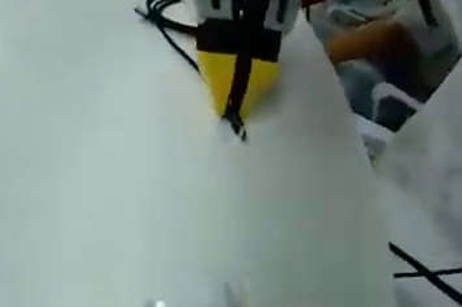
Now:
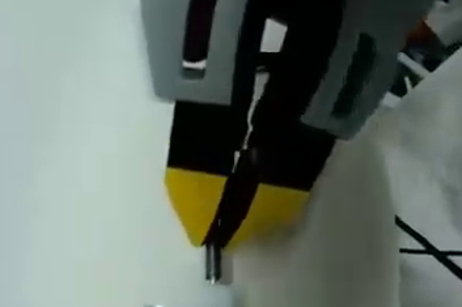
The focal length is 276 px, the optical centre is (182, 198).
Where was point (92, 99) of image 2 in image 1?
[108, 115]
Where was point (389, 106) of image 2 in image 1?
[383, 140]
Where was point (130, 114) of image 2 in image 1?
[143, 130]
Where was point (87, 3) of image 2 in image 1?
[105, 26]
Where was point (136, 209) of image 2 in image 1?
[145, 216]
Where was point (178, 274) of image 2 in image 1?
[182, 279]
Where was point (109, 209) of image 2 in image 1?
[119, 214]
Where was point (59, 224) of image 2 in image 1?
[69, 225]
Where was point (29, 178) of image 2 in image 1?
[42, 181]
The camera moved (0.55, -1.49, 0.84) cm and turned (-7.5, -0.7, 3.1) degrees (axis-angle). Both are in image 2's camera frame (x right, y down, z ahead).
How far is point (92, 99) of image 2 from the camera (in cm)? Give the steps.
Same point in image 1: (108, 115)
Lens distortion: too large to triangulate
Depth ≈ 17.0 cm
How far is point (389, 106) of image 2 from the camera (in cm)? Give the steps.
Same point in image 1: (383, 140)
Lens distortion: too large to triangulate
Depth ≈ 40.1 cm
